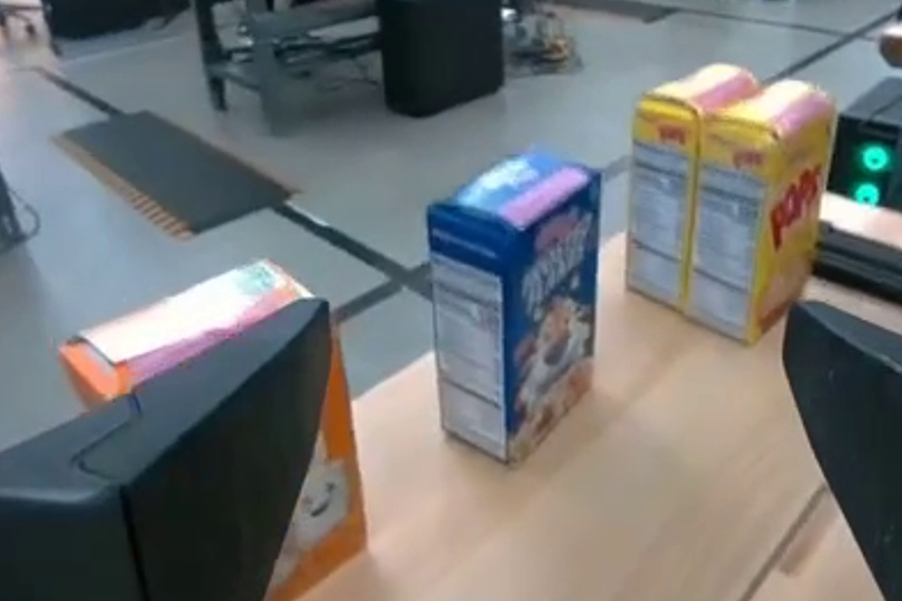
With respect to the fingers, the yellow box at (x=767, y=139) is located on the right.
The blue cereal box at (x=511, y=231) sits 6.8 inches from the gripper's fingertips.
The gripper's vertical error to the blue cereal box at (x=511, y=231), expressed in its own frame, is 1.9 inches down.
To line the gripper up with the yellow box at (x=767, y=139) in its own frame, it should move 4.6 inches to the right and 1.4 inches down.
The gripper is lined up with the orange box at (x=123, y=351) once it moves 4.7 inches to the left and 2.2 inches down.
